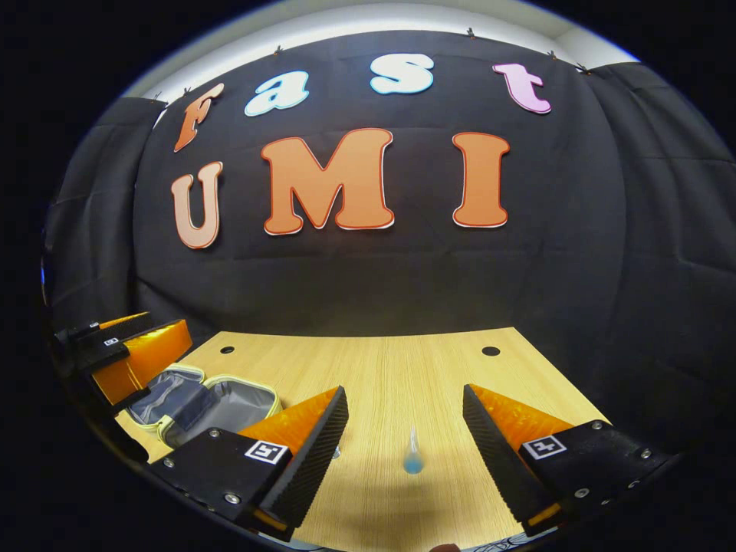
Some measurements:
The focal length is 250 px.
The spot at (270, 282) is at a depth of 73.2 centimeters.
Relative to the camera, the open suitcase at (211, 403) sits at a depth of 41.0 centimeters.
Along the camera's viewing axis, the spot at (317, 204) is 63.4 centimeters out.
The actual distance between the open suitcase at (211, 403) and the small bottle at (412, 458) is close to 45.1 centimeters.
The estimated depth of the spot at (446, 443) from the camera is 31.1 centimeters.
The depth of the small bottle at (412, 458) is 27.7 centimeters.
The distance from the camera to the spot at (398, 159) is 57.7 centimeters.
